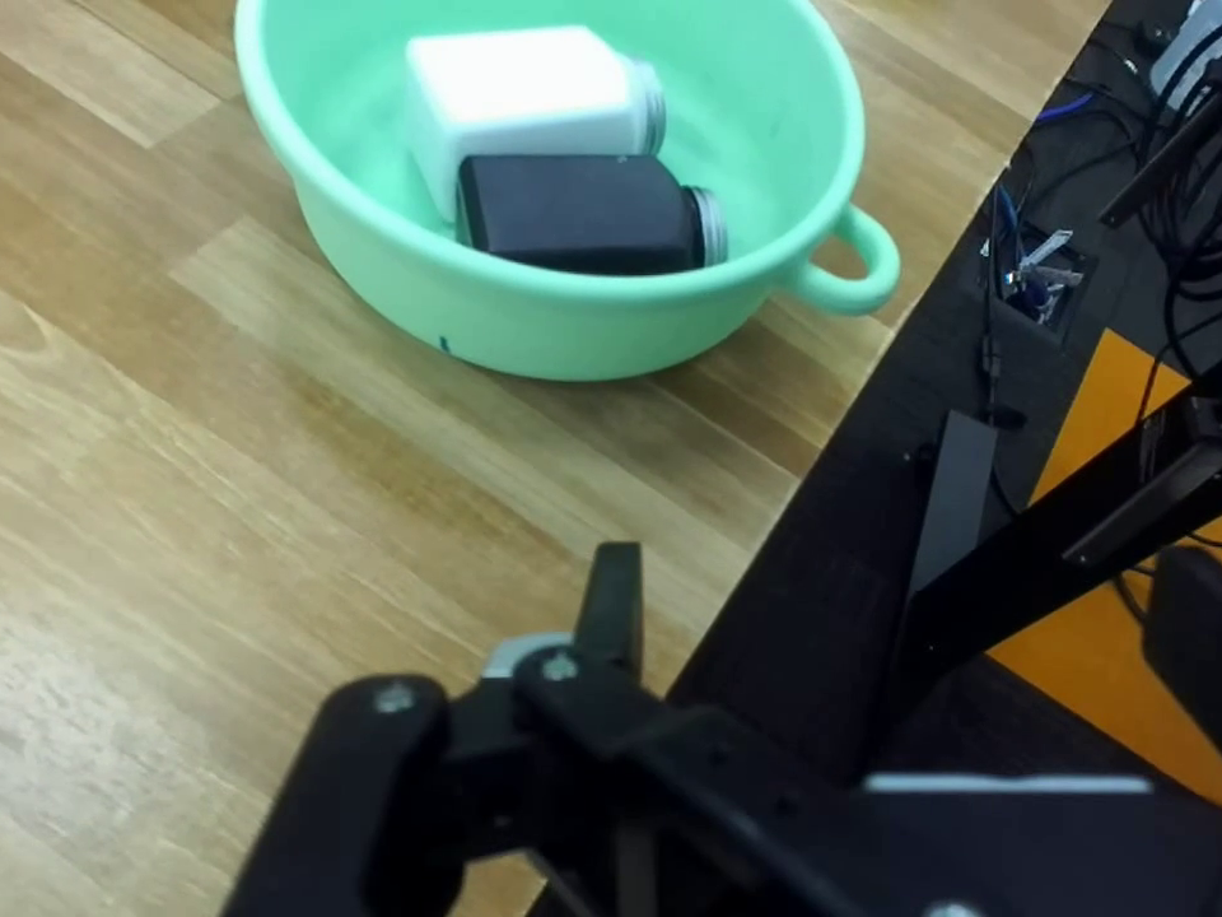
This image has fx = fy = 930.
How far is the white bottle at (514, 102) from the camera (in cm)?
25.5
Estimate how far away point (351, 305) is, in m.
0.25
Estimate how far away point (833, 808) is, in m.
0.08
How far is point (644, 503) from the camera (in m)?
0.24
